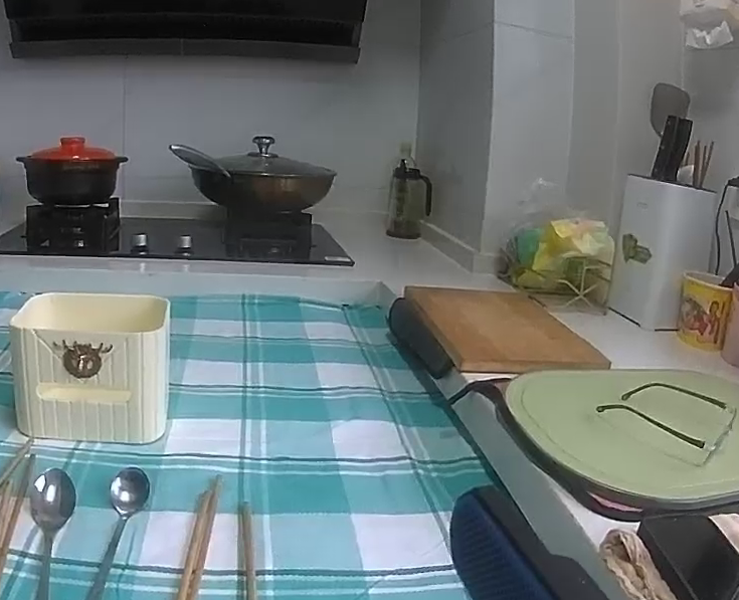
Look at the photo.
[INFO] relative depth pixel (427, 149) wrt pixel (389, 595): 1125 mm
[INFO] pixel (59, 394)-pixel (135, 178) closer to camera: pixel (59, 394)
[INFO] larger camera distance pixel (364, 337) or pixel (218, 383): pixel (364, 337)
